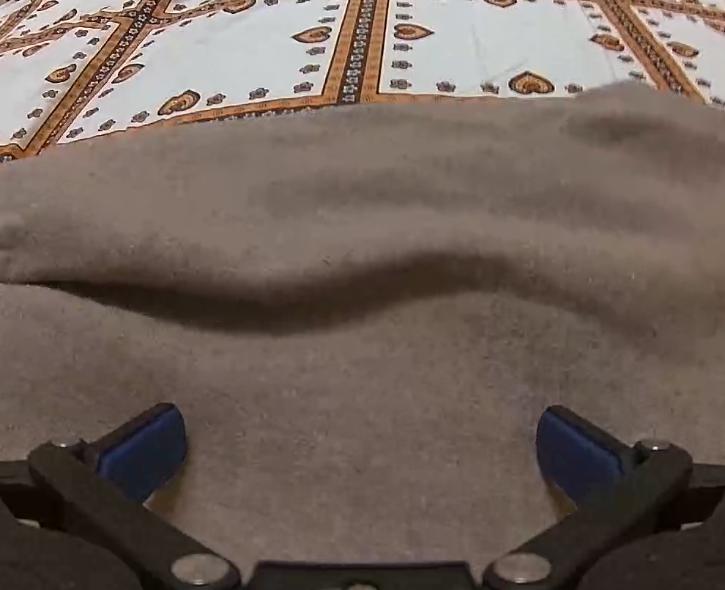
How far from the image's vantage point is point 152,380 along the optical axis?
0.150 m

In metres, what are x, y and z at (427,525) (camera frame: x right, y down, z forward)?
(0.017, 0.059, 0.131)

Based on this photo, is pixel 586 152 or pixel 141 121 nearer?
pixel 586 152

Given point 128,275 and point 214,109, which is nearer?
point 128,275

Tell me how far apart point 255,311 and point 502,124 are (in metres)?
0.129

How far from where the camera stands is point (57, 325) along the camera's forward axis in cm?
14.7

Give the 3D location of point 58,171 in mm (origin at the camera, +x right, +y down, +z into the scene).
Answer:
(-114, -45, 178)

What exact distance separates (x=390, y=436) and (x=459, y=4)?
1.077 feet

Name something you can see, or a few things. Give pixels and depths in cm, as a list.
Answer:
- patterned bedspread [450,28]: 32.2 cm

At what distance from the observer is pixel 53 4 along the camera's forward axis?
447 mm

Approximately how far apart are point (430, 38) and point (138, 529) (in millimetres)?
319

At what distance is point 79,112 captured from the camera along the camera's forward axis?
0.296 m

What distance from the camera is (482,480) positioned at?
0.137 meters

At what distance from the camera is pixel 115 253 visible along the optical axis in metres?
0.158

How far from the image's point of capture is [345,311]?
16.4 centimetres

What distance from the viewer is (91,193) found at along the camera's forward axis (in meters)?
0.170

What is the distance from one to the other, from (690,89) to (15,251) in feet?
1.171

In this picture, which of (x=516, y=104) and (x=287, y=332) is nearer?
(x=287, y=332)
